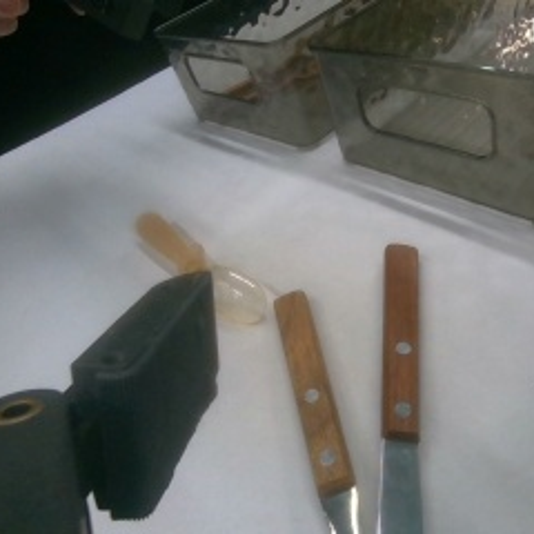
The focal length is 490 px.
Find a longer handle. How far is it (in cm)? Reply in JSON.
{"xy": [401, 261], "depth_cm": 22.7}
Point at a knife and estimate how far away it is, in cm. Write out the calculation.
Position in the image: (330, 459)
Edges: (301, 418), (338, 409)
Size in the image = √((338 − 301)² + (418 − 409)²) = 38 px
Real size ≈ 1.4 cm
Distance from the camera = focal length × real size / size in the image = 490 × 1.4 / 38 = 18.1 cm
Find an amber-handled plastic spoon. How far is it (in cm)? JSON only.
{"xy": [239, 292], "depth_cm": 25.4}
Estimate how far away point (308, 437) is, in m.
0.174
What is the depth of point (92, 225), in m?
0.339
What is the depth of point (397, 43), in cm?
32.4
